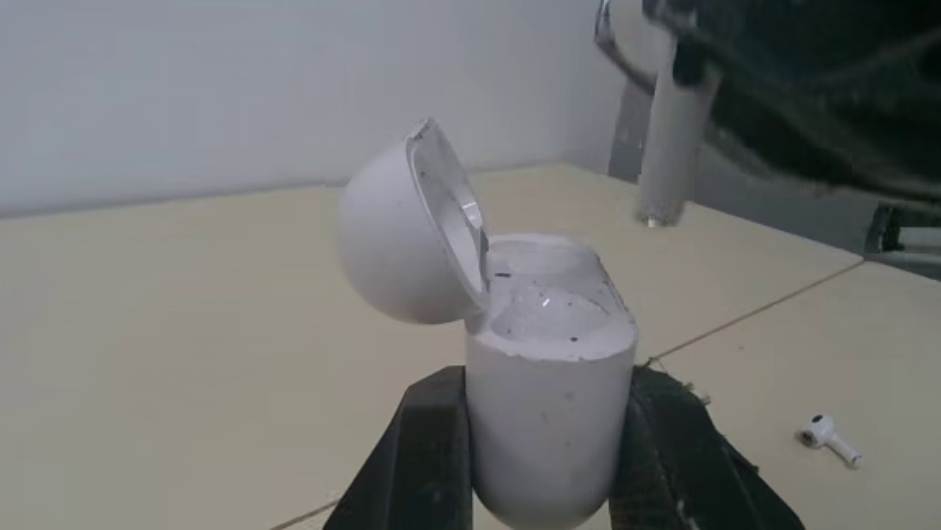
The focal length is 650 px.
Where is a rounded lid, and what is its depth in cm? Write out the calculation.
Position in the image: (412, 241)
Opposite edges: (377, 156), (447, 322)
Span in pixels = √((447 − 377)² + (322 − 156)²) = 180 px
Physical span ≈ 2.0 cm
Distance from the camera = focal length × physical span ÷ span in pixels = 650 × 2.0 ÷ 180 = 7.2 cm
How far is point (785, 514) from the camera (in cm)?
6.5
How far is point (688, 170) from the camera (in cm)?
7.9
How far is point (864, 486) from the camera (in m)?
0.289
